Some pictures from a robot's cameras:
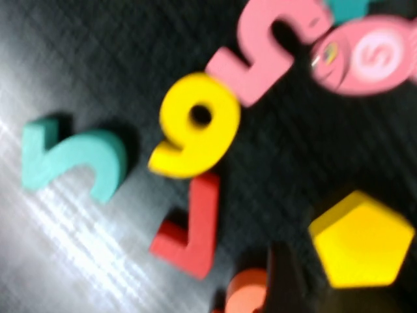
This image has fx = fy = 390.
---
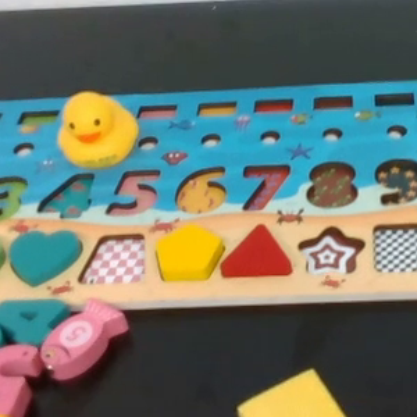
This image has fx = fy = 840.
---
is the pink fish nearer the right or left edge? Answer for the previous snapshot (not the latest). right
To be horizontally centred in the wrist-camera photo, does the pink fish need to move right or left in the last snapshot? right
